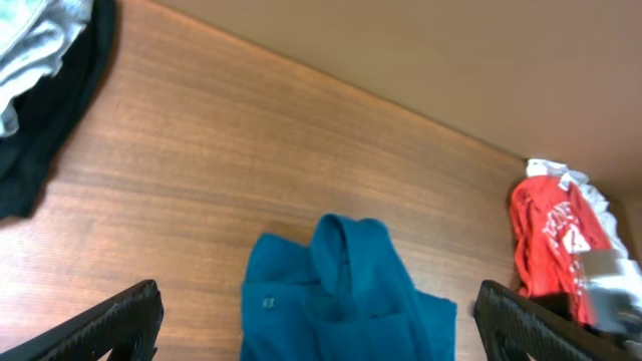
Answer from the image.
The black garment near column 52, row 105 sits on which side of the fingers, left or right? Answer in a sentence.
It's left for the black garment near column 52, row 105.

Where is the blue cloth near column 335, row 306 vertically relative to where my hand is pointing, in the wrist camera image? I need it in cm. Tell me briefly.
Estimate: 20.7 cm down.

Please tell me the depth of the blue cloth near column 335, row 306 as seen from the camera. I need it in cm. Tell me briefly.
35.5 cm from the camera.

Can you see if the blue cloth near column 335, row 306 is left of the fingertips? Yes or no?
no

